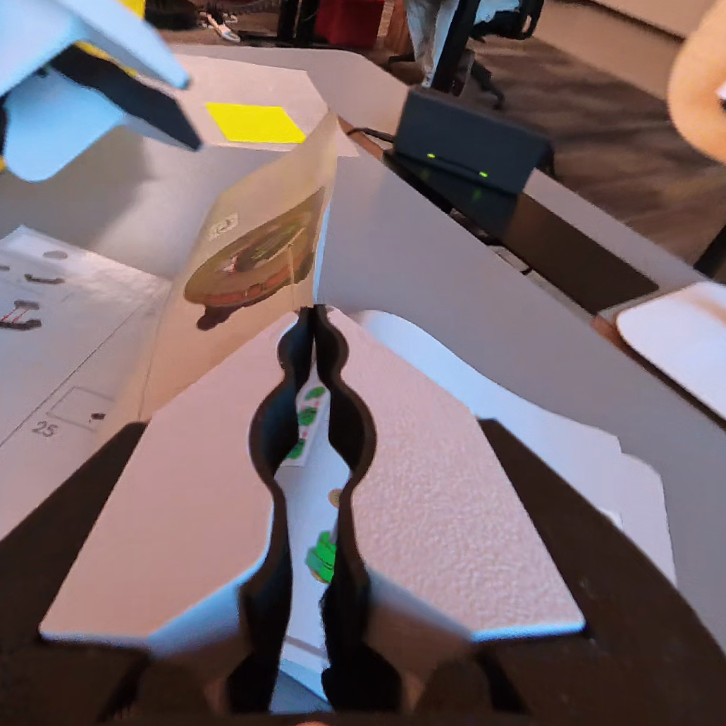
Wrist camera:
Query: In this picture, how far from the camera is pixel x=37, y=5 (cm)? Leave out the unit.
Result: 18.1
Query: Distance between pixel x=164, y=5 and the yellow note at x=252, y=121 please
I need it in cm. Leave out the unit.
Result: 298.6
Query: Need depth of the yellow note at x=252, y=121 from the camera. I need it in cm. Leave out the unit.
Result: 52.0
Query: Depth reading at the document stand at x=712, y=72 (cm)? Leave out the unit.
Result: 33.3
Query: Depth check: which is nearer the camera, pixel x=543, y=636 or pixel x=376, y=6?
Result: pixel x=543, y=636
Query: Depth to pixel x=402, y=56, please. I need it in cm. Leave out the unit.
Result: 323.0
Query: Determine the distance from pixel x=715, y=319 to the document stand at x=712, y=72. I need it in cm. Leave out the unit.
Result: 18.5
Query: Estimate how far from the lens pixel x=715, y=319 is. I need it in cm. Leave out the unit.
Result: 44.6
